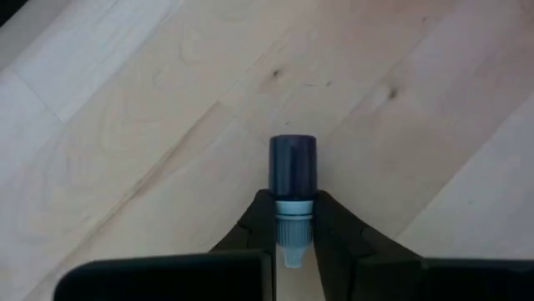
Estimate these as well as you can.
How long do you think the small bottle located at column 292, row 147 is? Report lengths in centimetres. No need to be exact. Digits only.
Answer:
4
Compute the depth of the small bottle located at column 292, row 147 in camera coordinates. Report lengths in centimetres. No need to be exact. Digits only.
Answer:
9
